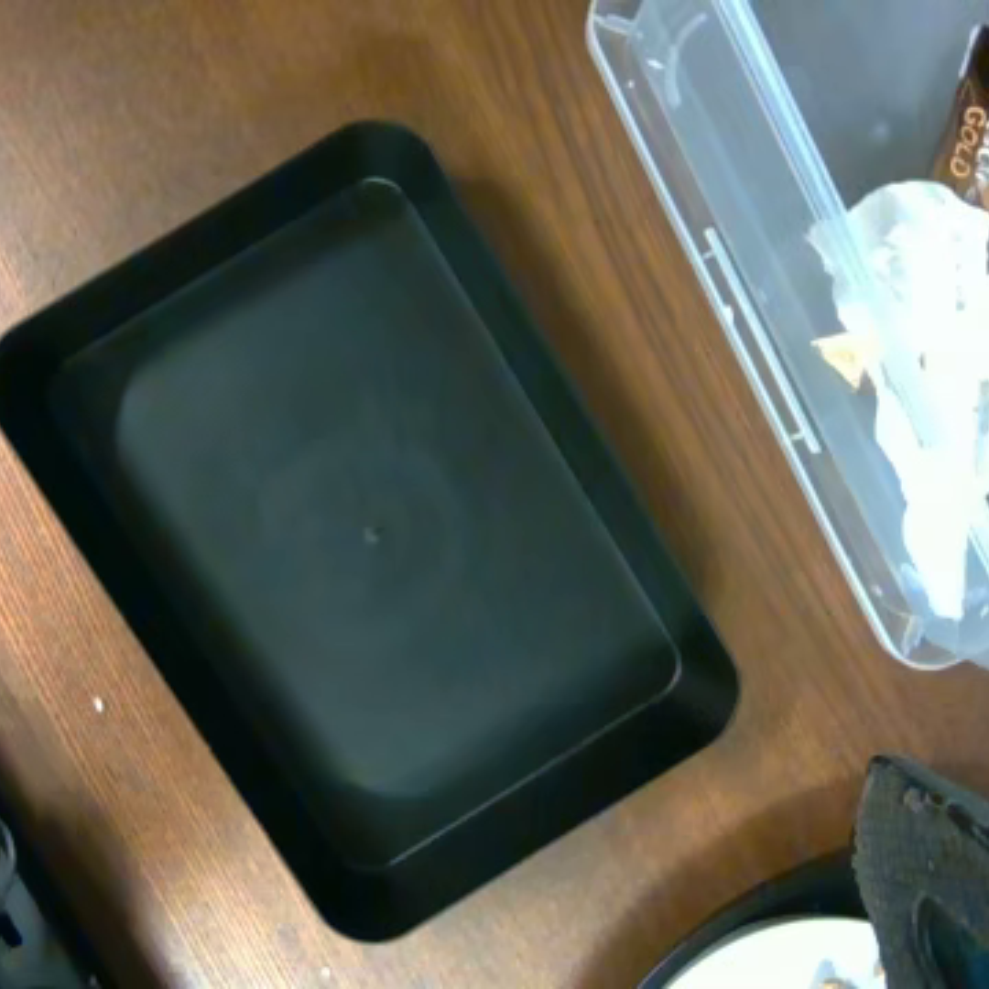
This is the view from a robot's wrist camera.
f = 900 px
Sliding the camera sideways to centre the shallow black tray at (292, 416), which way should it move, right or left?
left
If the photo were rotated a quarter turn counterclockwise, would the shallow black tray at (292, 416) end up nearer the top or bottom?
bottom
